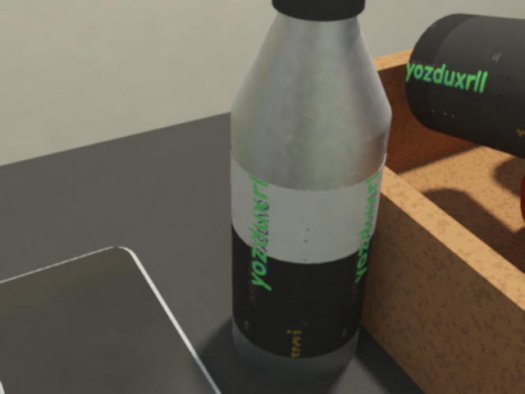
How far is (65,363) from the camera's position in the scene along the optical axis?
0.281m

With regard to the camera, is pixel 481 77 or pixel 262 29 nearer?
pixel 481 77

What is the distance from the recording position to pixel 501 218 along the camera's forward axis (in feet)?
1.231

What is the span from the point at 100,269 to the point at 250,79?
14.4 cm

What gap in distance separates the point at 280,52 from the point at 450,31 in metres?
0.133

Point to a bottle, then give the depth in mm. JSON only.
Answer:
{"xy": [305, 190], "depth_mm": 228}

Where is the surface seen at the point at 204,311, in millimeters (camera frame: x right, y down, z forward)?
(-27, 53, 318)

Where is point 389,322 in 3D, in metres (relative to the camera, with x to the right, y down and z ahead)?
(0.054, 0.054, 0.292)

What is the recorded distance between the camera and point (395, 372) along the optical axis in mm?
292

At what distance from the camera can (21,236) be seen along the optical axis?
359mm

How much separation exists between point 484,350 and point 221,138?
0.806 ft

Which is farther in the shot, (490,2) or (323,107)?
(490,2)

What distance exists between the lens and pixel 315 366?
0.925 ft

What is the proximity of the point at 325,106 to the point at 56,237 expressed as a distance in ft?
0.652

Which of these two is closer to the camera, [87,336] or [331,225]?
[331,225]

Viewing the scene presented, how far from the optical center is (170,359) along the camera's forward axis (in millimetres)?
284

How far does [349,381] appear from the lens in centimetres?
28.7

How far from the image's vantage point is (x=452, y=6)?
1014 millimetres
